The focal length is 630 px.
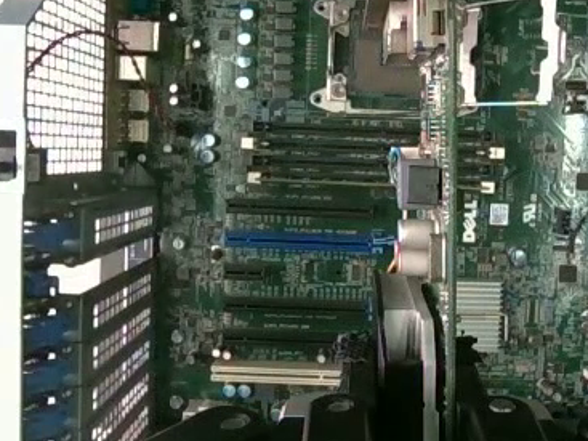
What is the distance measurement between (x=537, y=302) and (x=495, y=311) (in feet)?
0.09

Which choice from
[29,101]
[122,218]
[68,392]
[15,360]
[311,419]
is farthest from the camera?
[122,218]

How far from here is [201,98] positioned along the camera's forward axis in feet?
1.28

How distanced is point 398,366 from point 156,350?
1.019 ft

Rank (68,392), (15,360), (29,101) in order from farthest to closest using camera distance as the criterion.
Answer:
(68,392) > (29,101) > (15,360)

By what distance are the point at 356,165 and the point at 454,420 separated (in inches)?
10.82

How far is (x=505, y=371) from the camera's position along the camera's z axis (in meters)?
0.39

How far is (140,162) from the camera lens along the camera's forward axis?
0.40 meters

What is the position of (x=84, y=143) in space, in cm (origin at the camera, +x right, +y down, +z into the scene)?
(-10.8, -4.1, 34.1)

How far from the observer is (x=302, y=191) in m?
0.39

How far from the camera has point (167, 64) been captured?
0.39m

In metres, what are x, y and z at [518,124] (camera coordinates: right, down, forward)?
(0.138, -0.059, 0.373)

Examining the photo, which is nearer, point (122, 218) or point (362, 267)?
point (122, 218)

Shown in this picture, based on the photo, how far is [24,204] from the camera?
258mm

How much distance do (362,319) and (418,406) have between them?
10.76 inches

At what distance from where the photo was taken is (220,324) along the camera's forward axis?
0.41 meters

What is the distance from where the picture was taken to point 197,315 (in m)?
0.41

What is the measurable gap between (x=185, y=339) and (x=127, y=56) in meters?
0.17

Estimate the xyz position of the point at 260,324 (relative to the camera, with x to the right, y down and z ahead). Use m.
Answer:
(-0.020, 0.064, 0.405)

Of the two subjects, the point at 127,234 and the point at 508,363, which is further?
the point at 508,363

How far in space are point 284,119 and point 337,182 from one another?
0.165 feet

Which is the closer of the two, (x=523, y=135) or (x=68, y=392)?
(x=68, y=392)

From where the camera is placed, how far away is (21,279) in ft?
0.85
